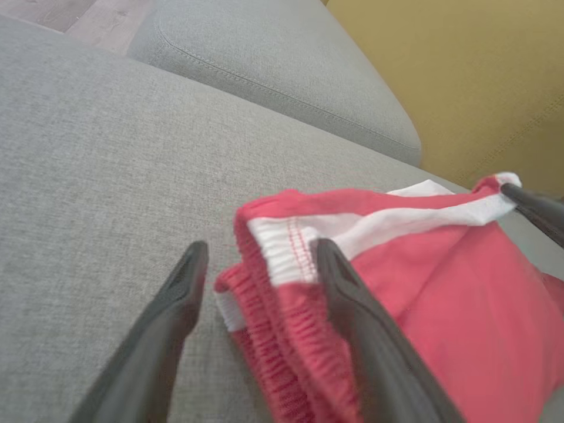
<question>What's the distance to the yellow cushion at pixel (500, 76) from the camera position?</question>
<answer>548 millimetres.</answer>
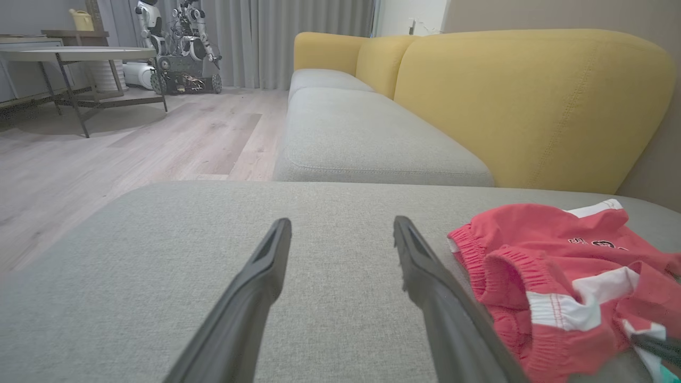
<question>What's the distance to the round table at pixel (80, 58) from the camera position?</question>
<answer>1332 millimetres.</answer>
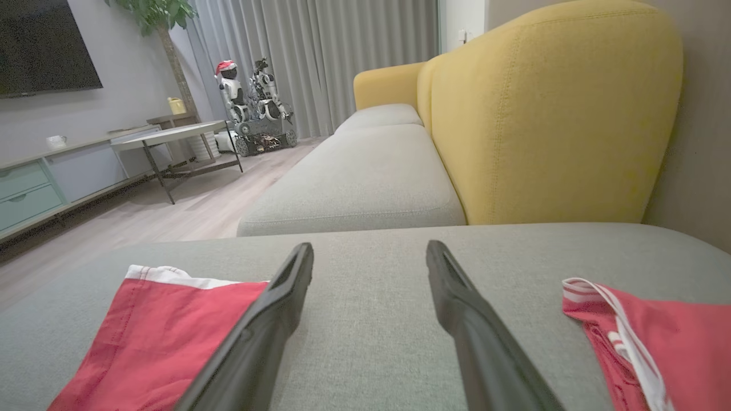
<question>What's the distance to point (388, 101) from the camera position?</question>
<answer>2678 millimetres.</answer>
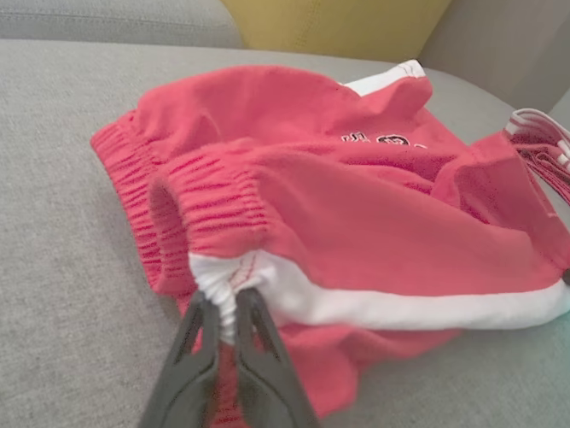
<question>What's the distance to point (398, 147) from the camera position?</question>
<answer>275 millimetres.</answer>
